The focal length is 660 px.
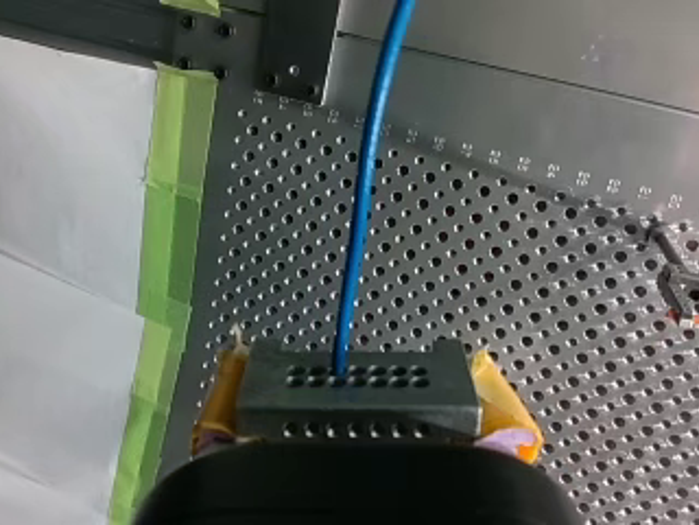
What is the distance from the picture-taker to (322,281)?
522 mm

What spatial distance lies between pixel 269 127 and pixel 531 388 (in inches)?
10.98

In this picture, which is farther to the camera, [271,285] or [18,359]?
[18,359]

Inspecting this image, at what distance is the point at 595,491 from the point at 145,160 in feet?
1.445

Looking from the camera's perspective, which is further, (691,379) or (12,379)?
(12,379)

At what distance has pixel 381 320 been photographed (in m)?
0.516

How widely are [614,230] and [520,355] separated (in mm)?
113

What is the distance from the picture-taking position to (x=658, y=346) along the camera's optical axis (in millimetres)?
463

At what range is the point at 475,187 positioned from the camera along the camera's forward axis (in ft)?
1.534

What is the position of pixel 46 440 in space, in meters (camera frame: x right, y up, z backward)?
(-0.305, -0.179, -0.660)

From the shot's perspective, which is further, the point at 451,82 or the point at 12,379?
the point at 12,379

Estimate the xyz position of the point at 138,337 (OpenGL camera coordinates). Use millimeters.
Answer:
(-189, -68, -588)

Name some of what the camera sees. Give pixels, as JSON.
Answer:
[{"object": "connector", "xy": [357, 379]}]

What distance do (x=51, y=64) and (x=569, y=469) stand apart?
52.0 centimetres

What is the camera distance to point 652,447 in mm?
485

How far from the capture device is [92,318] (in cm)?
59.7

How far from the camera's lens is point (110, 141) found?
21.23 inches

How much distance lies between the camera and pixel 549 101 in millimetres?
439
